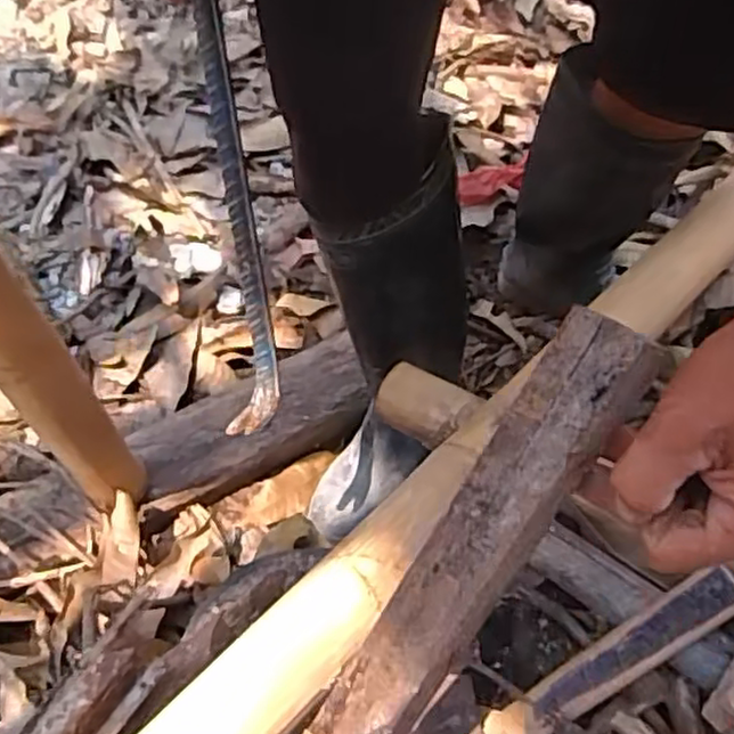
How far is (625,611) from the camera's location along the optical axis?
0.565 meters

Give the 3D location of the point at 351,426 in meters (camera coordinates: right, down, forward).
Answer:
(-0.018, 0.075, 0.930)

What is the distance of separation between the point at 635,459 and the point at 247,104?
1085 millimetres

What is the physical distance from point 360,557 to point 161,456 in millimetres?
433

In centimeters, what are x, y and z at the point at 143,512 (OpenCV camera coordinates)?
(-23.8, 15.7, 81.7)

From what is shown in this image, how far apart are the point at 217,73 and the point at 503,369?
54.6 cm

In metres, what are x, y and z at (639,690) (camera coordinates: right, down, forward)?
(0.201, 0.238, 0.551)

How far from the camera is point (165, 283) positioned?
0.942m

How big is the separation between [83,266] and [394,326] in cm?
47.0

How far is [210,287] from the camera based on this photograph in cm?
100.5

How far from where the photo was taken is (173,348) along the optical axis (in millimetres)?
958

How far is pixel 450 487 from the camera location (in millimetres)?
528

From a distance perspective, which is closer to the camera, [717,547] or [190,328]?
[717,547]

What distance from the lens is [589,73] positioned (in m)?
0.744

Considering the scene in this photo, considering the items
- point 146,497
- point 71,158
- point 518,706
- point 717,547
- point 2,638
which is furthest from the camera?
point 71,158

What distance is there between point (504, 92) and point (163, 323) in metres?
0.682

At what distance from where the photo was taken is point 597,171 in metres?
0.786

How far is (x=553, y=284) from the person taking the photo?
0.940 meters

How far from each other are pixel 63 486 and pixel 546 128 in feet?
2.079

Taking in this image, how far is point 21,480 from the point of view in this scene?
864 millimetres

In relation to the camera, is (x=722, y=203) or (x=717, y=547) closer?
(x=717, y=547)

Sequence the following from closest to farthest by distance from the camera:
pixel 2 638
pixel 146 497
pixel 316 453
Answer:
pixel 2 638 → pixel 146 497 → pixel 316 453

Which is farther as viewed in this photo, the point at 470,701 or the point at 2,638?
the point at 2,638
